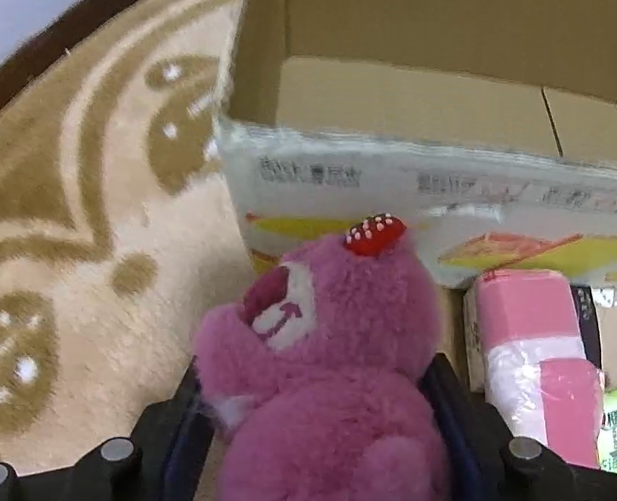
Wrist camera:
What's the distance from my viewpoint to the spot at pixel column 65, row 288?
It's about 20.2 cm away.
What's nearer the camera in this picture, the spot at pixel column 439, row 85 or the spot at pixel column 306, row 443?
The spot at pixel column 306, row 443, by the look of it.
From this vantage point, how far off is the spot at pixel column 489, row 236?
About 14.1 cm from the camera.
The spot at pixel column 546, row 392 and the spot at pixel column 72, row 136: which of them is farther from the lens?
It would be the spot at pixel column 72, row 136.
